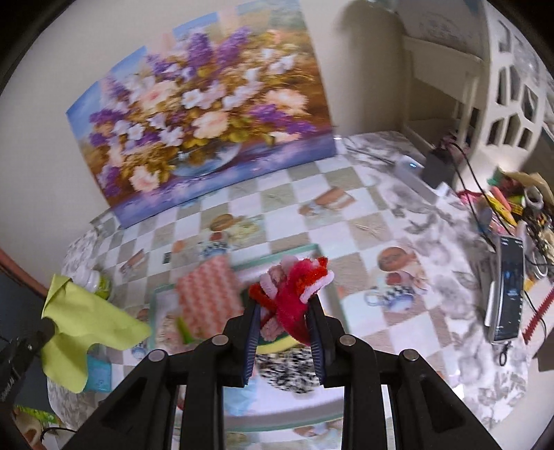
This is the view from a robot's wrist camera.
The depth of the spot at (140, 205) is 45.2 cm.
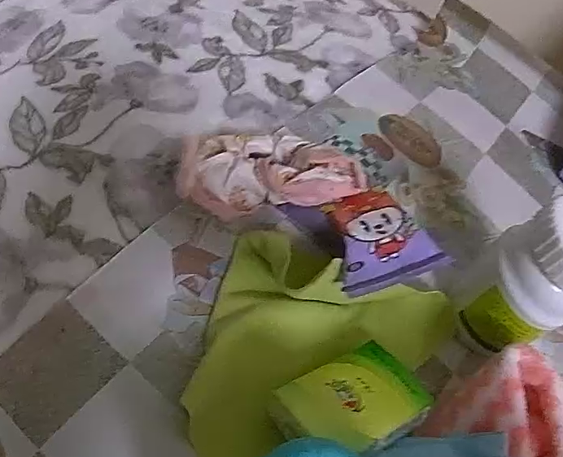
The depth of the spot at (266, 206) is 30.1 cm.
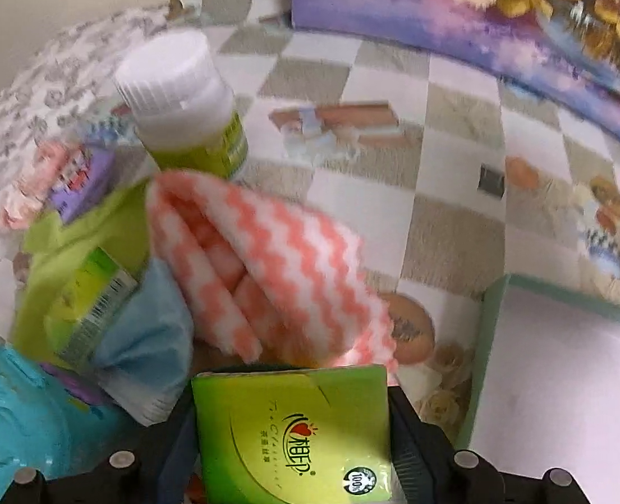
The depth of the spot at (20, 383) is 9.5 cm.
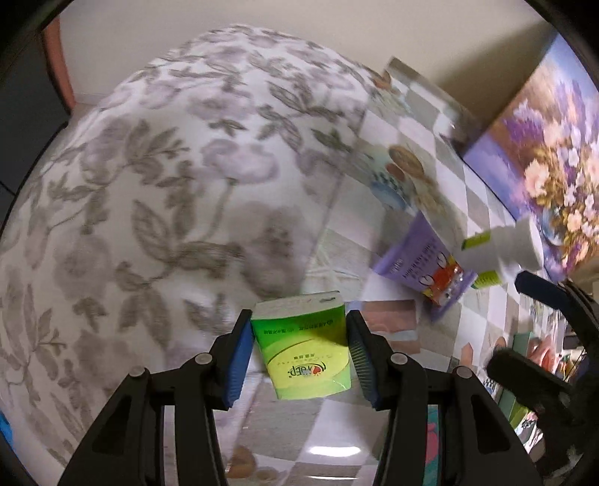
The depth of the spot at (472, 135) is 26.4 cm.
